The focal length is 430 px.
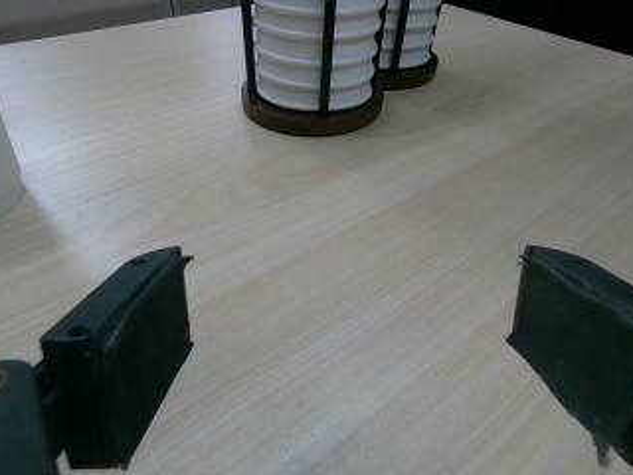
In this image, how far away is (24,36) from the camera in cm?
138.5

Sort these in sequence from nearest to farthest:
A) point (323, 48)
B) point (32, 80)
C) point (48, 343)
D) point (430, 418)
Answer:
1. point (48, 343)
2. point (430, 418)
3. point (323, 48)
4. point (32, 80)

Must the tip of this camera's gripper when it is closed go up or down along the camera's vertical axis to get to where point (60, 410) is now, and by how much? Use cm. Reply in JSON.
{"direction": "down", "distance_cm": 1.8}

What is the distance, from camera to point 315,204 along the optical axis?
24.0cm

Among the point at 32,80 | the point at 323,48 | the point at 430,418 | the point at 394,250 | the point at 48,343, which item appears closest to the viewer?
the point at 48,343

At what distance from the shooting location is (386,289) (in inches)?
7.66

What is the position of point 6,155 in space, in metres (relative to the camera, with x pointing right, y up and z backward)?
(-0.160, 0.043, -0.221)

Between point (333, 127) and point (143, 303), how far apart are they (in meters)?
0.235

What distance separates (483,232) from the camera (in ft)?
0.742

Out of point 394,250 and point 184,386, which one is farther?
point 394,250

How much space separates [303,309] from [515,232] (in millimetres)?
123

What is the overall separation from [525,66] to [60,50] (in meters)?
0.444

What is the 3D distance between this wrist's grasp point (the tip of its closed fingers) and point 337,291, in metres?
0.081

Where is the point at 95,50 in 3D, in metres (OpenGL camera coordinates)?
(-0.212, 0.180, -0.412)

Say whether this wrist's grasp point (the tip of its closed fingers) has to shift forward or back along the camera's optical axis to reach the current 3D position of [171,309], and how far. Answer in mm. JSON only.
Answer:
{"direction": "back", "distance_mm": 24}

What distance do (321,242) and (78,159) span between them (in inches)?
6.58

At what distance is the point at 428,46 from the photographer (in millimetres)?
362

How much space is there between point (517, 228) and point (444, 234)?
1.64 inches

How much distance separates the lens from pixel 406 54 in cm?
34.8

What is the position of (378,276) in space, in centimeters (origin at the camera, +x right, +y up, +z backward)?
(2.9, -1.8, -20.1)

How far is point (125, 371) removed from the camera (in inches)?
2.76

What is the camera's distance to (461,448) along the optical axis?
0.469 ft

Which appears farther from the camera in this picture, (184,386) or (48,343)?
(184,386)

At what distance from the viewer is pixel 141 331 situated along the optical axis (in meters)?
0.076

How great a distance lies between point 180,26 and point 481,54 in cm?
32.4

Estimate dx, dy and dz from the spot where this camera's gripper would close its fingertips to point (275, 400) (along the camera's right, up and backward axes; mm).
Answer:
(-25, -51, -40)

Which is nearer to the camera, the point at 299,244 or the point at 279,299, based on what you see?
the point at 279,299
